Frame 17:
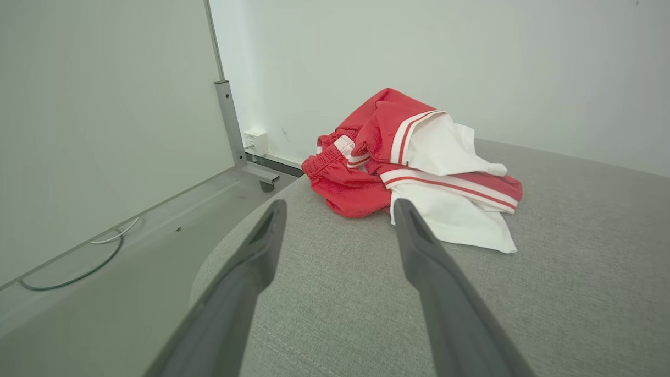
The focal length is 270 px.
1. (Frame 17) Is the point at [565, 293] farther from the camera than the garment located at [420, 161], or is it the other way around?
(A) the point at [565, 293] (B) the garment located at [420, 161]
B
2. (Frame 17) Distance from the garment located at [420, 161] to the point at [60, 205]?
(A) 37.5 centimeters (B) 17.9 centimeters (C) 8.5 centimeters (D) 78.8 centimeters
D
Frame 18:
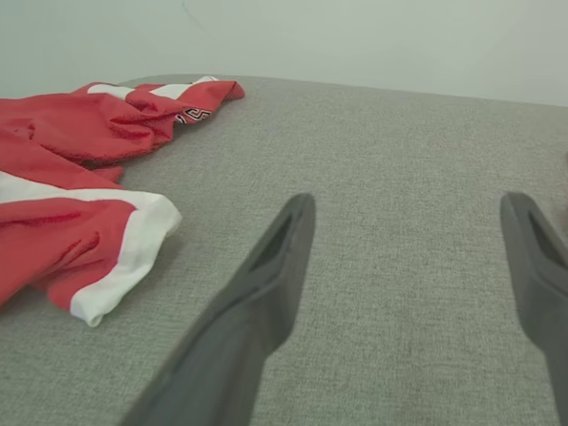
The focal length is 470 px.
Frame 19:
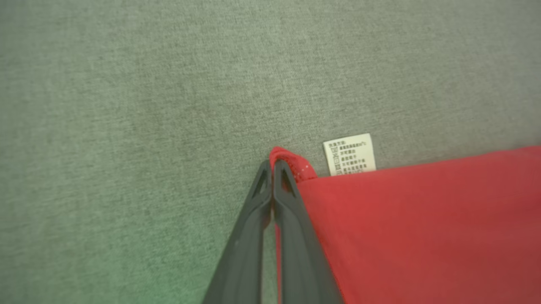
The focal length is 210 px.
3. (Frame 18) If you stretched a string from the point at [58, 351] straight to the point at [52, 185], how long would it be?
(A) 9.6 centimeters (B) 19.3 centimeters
A
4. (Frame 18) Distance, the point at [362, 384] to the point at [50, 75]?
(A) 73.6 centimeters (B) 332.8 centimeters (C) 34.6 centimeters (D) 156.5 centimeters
A
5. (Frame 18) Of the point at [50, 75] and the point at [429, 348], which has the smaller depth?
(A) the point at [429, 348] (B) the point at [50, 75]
A
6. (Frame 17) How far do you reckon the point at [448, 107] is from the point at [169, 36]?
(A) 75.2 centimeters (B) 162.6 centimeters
A
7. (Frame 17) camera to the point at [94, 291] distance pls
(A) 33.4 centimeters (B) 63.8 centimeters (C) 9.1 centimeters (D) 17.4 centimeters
B
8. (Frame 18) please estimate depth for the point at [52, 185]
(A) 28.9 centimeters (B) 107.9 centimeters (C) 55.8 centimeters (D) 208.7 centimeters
A
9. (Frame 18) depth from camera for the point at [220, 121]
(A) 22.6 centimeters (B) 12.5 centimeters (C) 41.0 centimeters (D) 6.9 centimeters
C
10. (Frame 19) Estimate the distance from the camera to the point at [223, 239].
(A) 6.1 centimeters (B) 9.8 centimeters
B
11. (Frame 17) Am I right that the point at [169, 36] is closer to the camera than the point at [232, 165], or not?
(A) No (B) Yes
B
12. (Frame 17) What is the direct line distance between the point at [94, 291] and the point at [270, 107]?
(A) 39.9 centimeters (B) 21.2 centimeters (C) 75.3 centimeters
C
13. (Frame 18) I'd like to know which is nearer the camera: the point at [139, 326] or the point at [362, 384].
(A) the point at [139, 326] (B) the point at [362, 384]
B
